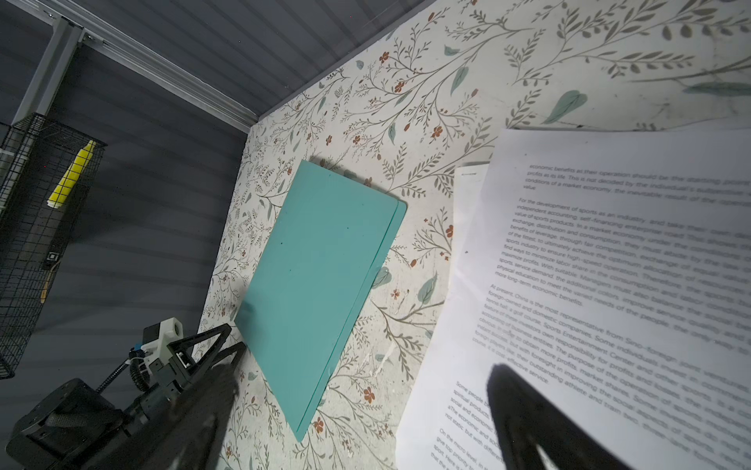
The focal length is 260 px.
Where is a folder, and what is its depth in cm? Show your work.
Position in the image: (337, 221)
Opposite edges: (268, 382), (355, 181)
Span in pixels = sqrt((355 - 268)^2 + (382 - 181)^2) = 219 px
Physical span: about 30.9 cm
Distance from the camera = focal length * physical span / span in pixels = 260 * 30.9 / 219 = 36.7 cm
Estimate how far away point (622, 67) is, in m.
0.20
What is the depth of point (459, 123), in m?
0.28
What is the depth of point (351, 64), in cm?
46.3
